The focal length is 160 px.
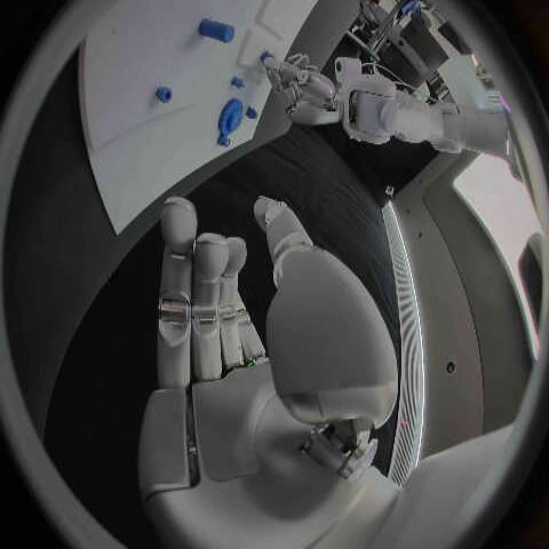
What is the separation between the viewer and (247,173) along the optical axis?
3.294 ft

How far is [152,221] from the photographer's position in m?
0.224

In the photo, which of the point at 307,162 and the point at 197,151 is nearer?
the point at 197,151

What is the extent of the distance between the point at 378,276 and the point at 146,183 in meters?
1.778

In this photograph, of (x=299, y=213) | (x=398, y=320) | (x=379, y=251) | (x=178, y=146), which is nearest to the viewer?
(x=178, y=146)

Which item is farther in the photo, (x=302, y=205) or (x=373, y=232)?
(x=373, y=232)

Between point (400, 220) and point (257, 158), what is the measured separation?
7.738 feet

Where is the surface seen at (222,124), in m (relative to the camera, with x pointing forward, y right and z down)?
(0.217, -0.085, -0.214)

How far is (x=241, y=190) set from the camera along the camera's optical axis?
0.920m

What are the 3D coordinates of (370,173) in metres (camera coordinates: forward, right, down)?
(2.330, 1.901, -1.538)

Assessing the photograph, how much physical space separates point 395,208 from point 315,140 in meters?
1.698

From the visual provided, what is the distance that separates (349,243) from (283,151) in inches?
38.32

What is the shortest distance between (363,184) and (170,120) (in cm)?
320.4

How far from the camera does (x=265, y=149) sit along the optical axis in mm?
1242

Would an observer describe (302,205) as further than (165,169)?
Yes

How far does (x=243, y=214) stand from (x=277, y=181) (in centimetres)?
45.8

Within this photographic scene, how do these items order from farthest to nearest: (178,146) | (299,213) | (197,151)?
(299,213), (197,151), (178,146)

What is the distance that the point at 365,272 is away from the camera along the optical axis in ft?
4.100

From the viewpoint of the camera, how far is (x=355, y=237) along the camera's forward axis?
1.385 meters

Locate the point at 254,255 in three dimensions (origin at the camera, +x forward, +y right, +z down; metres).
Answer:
(0.794, -0.080, -0.077)

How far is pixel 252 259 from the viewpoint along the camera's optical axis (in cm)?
77.3

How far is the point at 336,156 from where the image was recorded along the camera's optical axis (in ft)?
7.358

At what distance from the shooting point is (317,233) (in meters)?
1.097
